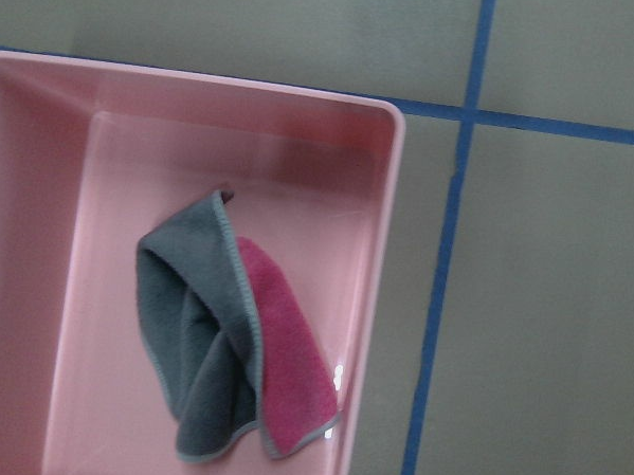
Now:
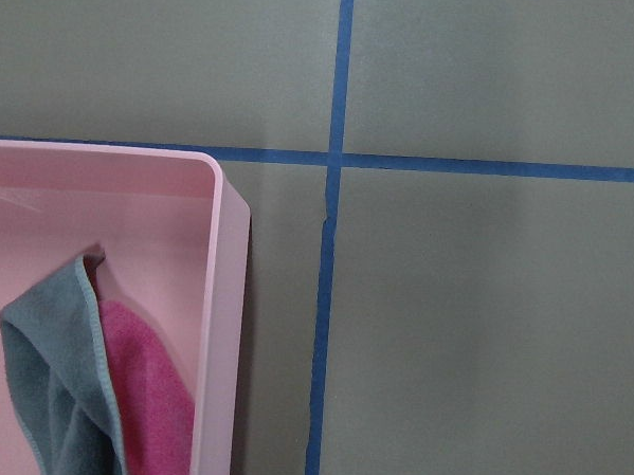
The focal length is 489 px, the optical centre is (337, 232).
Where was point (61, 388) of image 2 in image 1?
[198, 317]
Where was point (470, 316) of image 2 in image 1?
[587, 282]
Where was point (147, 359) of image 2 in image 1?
[275, 295]
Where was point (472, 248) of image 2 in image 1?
[598, 215]
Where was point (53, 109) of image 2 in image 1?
[185, 39]
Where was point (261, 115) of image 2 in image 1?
[397, 63]
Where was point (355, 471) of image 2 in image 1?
[460, 415]
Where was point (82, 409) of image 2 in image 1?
[227, 339]
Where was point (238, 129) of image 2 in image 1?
[373, 76]
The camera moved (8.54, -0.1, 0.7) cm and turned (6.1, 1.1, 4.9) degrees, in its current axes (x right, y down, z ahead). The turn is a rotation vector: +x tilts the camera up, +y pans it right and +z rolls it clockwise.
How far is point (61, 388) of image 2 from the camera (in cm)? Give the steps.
Match in image 1: (198, 317)
Lens distortion: small
With the camera's turn undone = (198, 317) rotated by (-6.1, -1.1, -4.9) degrees = (194, 385)
Parallax in x = 194 - 61 = 133 px
Pixels from centre = 194 - 337 = -143 px
Depth = (focal length × move right - pixels from centre × move ahead) / parallax = (489 × 8.54 - (-143) × 0.7) / 133 = (4176.06 - (-100.1)) / 133 = 4276.16 / 133 = 32.2 cm
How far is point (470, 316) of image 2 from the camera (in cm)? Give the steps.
Match in image 1: (587, 282)
Lens distortion: small
With the camera's turn undone = (587, 282) rotated by (-6.1, -1.1, -4.9) degrees = (584, 313)
Parallax in x = 584 - 470 = 114 px
Pixels from centre = 584 - 337 = 247 px
Depth = (focal length × move right - pixels from centre × move ahead) / parallax = (489 × 8.54 - 247 × 0.7) / 114 = (4176.06 - 172.9) / 114 = 4003.16 / 114 = 35.1 cm
